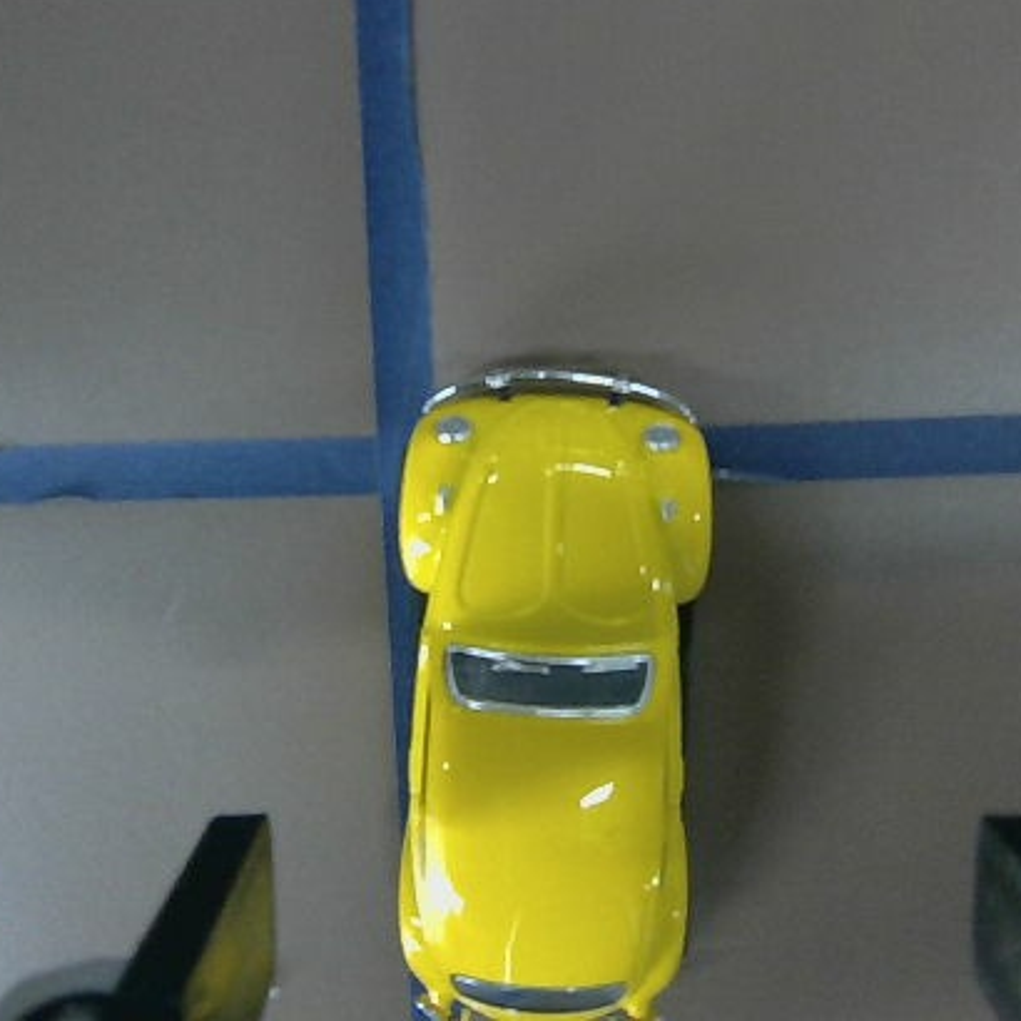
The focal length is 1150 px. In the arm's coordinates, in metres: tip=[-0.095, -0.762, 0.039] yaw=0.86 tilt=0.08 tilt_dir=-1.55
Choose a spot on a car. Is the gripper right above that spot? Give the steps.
Car: pixel (544, 775)
Spot straight below the gripper: (616, 841)
Error right in the picture ≈ -0.009 m
Error up in the picture ≈ 0.011 m
Picture right, in the arm's axes = (cos(yaw), sin(yaw)) = (cos(0.86), sin(0.86)) = (0.652, 0.758)
Picture up, in the arm's axes = (-sin(yaw), cos(yaw)) = (-0.758, 0.652)
Move = error right · picture right + error up · picture up = -0.009 · (0.652, 0.758) + 0.011 · (-0.758, 0.652) = (-0.014, 0.000) m
Goal = tip + move = (-0.095, -0.762) + (-0.014, 0.000) = (-0.109, -0.762) m
Distance to move = √((-0.014)² + 0.000²) = 0.014 m
Lined up (within 0.02 m)? 0.014 < 0.02, so yes
